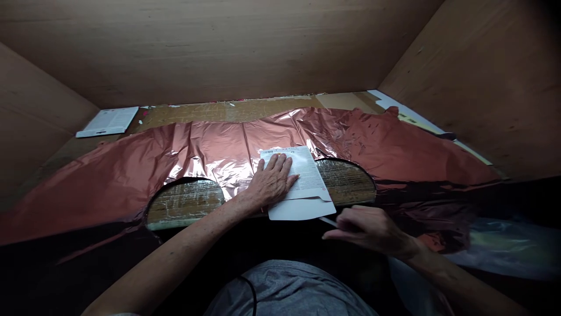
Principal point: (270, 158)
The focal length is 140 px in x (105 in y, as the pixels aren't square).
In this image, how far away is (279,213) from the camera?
0.913 ft

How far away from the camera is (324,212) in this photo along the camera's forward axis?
0.914 ft

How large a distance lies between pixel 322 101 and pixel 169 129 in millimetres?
588

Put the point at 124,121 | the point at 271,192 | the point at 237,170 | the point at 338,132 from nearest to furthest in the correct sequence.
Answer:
the point at 271,192
the point at 237,170
the point at 338,132
the point at 124,121

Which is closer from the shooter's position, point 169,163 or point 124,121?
point 169,163

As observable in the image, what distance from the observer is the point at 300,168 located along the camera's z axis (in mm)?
344

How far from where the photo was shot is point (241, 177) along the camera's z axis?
0.34 meters

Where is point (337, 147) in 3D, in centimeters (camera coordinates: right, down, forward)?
(18.9, -4.2, 39.1)

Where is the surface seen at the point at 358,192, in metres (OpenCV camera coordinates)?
(0.201, 0.102, 0.317)

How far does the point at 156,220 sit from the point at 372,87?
966mm

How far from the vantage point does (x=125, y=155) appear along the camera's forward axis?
0.39m

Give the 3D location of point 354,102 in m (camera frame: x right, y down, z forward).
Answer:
(0.341, -0.307, 0.564)

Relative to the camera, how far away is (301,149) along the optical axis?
0.38 meters

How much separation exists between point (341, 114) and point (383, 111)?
0.563 feet

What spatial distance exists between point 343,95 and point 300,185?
1.947 ft

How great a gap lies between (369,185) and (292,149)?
217mm

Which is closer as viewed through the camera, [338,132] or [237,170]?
[237,170]

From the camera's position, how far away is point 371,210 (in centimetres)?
23.0

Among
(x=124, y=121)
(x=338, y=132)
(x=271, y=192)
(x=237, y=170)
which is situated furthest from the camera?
(x=124, y=121)

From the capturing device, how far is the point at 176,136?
0.43m

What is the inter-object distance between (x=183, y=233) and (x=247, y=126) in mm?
392

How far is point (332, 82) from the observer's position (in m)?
0.57

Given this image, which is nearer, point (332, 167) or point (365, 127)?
point (332, 167)
